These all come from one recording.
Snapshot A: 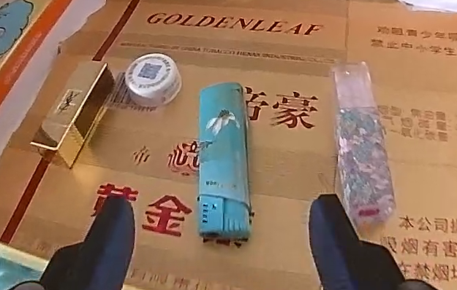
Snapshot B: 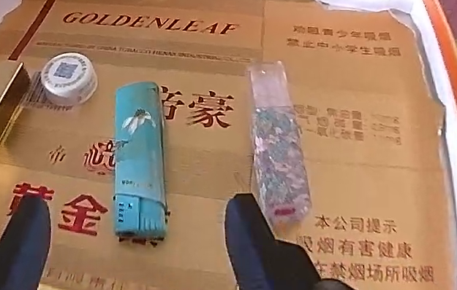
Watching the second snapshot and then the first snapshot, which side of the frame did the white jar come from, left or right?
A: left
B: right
A: left
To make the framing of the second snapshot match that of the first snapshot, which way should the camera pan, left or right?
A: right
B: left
B: left
